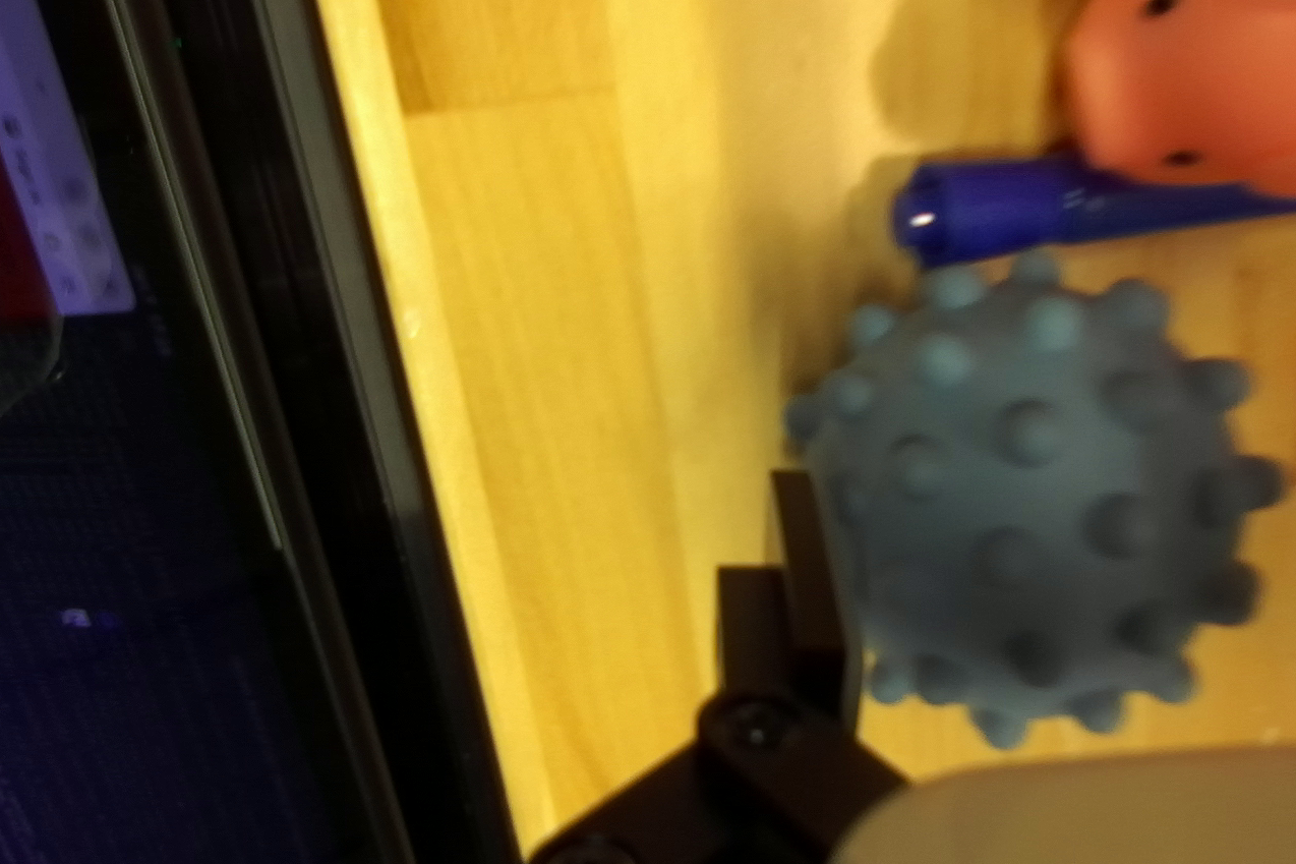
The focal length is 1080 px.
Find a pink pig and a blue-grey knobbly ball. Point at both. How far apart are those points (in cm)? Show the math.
Pink pig: pixel (1239, 91), depth ~ 14.4 cm
Blue-grey knobbly ball: pixel (1035, 500), depth ~ 14.7 cm
Offset in the image plane ~ 6.0 cm
Depth offset = 14.7 - 14.4 = 0.3 cm
Straight-line distance = sqrt(offset in the image plane**2 + depth offset**2) = sqrt(6.0**2 + 0.3**2) = 6.0 cm
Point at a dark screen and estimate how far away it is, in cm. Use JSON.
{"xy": [8, 592], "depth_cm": 19.1}
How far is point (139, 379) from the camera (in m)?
0.162
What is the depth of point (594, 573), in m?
0.207
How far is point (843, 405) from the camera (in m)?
0.162
